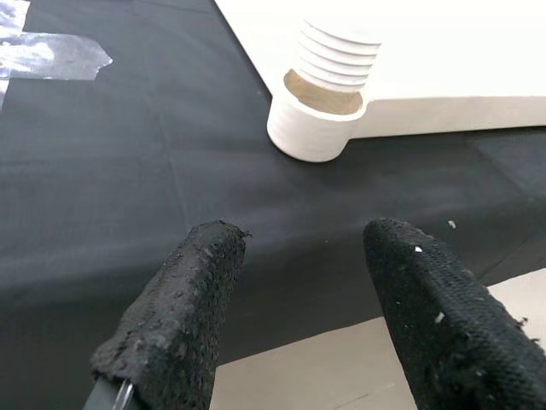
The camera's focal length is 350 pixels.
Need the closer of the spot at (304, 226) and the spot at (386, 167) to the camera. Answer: spot at (304, 226)
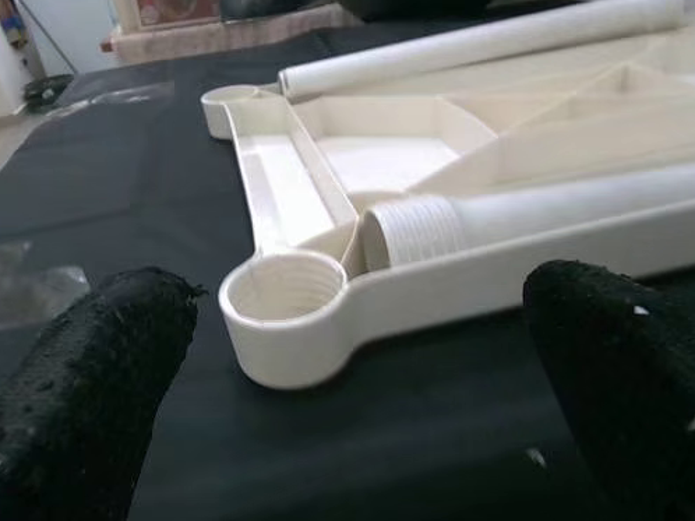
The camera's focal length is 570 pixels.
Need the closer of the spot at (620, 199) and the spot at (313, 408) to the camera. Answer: spot at (313, 408)
